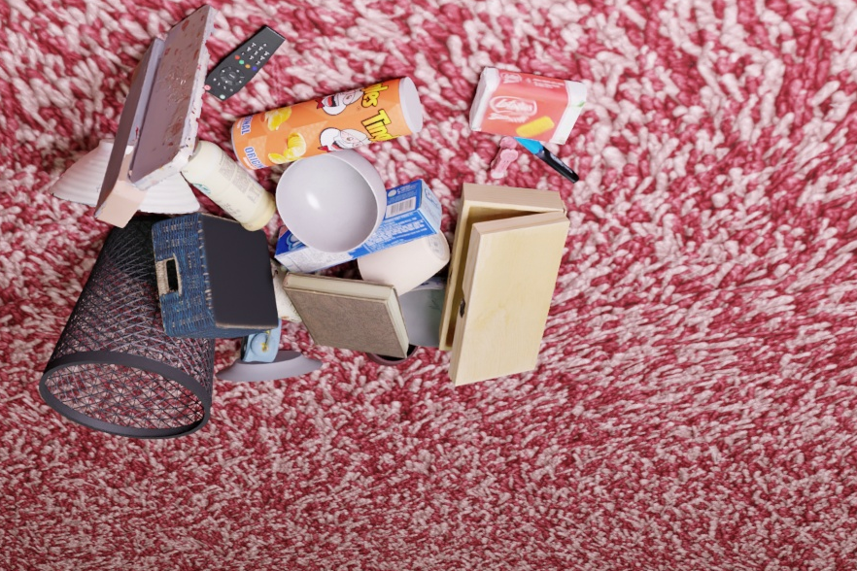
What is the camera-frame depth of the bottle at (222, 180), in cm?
110.6
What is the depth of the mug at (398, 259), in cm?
120.1
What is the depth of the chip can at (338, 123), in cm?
101.2
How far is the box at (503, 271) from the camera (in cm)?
114.3
